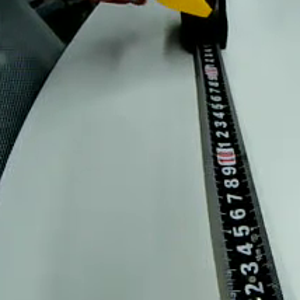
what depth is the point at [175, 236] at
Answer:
Around 0.153 m.
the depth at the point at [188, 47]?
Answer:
Maybe 0.305 m.
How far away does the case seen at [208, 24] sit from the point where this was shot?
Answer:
Roughly 0.266 m.
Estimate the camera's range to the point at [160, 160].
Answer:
It's roughly 0.193 m from the lens.
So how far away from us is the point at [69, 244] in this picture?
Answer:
I'd say 0.171 m.
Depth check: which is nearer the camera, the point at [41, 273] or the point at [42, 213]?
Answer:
Going with the point at [41, 273].
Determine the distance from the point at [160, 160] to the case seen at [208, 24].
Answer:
About 0.153 m apart.
